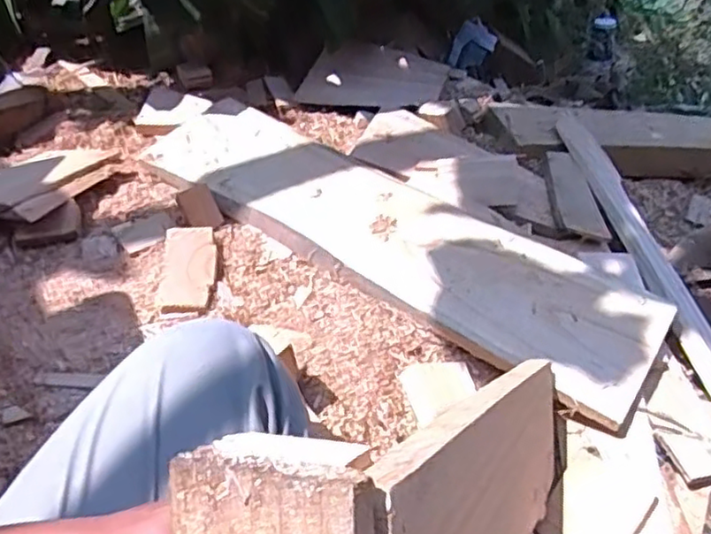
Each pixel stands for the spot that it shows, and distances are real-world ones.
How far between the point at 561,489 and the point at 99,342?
49.3 centimetres

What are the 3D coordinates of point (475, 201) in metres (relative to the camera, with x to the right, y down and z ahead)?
(0.157, -0.087, 0.877)

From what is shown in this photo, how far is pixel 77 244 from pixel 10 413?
0.710 feet

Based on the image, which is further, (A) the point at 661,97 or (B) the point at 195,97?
(A) the point at 661,97

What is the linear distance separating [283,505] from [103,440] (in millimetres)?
188

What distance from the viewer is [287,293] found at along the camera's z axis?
74.4cm

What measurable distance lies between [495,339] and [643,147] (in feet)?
1.716

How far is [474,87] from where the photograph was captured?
1.152m

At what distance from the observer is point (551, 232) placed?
0.854m

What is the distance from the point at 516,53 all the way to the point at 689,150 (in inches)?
14.83

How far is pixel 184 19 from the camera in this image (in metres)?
1.030

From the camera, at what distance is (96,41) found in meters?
1.150

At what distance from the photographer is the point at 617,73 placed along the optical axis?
3.955 feet

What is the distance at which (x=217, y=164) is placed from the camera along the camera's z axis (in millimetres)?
871

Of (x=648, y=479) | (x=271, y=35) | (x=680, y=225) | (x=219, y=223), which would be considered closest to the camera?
(x=648, y=479)

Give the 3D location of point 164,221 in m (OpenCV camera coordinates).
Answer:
(-0.231, -0.055, 0.810)

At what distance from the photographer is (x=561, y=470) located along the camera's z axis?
66.7 cm

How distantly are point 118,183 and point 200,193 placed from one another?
139 mm

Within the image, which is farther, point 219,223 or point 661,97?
point 661,97

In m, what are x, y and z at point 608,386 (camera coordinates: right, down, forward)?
(0.251, 0.119, 0.663)

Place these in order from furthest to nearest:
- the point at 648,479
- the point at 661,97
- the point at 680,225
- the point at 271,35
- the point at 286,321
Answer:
the point at 661,97 > the point at 271,35 > the point at 680,225 > the point at 286,321 > the point at 648,479

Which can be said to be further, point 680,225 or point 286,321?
point 680,225

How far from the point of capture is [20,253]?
765 millimetres
